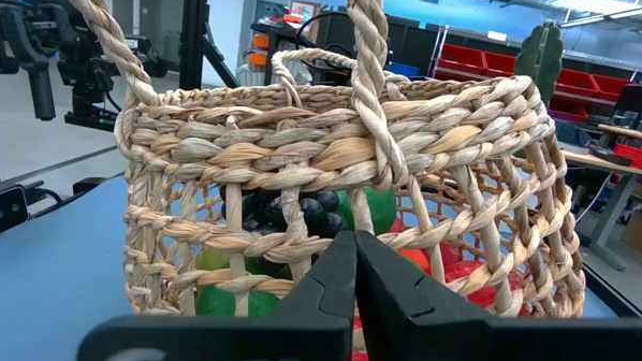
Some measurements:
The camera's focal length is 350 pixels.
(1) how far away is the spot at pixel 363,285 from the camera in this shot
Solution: 8.7 centimetres
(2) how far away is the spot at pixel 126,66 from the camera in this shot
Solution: 15.4 centimetres
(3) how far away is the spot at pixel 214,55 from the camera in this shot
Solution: 69.9 centimetres
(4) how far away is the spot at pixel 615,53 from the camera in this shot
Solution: 422.9 centimetres
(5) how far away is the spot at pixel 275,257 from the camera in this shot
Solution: 12.3 centimetres
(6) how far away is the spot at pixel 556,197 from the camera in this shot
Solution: 16.6 centimetres
